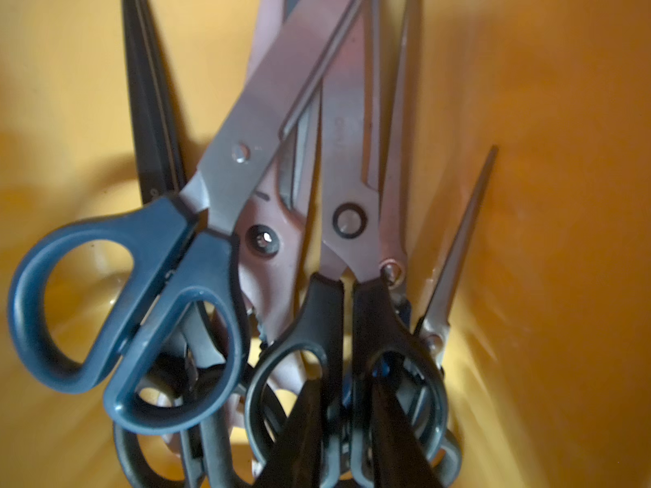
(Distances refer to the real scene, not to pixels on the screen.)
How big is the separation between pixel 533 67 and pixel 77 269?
5.99 inches

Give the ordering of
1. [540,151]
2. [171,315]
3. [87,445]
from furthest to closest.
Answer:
[87,445] > [171,315] > [540,151]

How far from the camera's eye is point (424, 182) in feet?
0.296

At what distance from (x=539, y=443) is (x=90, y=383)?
0.425 feet

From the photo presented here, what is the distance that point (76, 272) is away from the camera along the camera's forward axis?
0.340 ft

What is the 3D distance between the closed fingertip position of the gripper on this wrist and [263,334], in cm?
3.6

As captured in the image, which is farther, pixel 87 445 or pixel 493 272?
pixel 87 445

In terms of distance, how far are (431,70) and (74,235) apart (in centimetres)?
11.0

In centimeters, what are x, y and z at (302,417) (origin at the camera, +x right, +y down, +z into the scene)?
(-0.6, 4.4, 7.6)

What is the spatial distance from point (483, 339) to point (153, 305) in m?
0.107

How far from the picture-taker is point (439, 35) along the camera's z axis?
76 millimetres

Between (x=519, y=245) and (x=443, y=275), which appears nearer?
(x=519, y=245)

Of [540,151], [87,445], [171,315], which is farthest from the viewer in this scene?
[87,445]

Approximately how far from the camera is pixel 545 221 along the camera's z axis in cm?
6.3

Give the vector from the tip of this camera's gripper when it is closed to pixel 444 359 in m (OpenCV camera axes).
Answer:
(0.043, -0.004, 0.017)

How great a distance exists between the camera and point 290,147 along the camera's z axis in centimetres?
8.0

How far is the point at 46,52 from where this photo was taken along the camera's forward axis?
8.5cm

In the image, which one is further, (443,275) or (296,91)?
(443,275)

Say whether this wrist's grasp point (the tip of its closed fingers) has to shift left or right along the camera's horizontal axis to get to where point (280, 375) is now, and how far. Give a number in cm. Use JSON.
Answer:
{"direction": "left", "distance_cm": 2.3}

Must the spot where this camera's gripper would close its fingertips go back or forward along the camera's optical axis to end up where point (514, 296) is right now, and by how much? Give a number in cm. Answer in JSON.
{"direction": "back", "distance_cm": 1.9}

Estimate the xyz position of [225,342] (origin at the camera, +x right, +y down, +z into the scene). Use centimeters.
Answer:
(-3.6, 3.3, 10.3)

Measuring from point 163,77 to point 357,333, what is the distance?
9.3cm

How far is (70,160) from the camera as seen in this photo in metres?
0.095

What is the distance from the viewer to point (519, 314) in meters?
0.075

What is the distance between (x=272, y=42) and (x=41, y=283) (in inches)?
3.62

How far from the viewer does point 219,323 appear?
102 millimetres

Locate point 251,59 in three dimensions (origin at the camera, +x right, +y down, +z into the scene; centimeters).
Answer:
(-2.0, -4.8, 7.7)
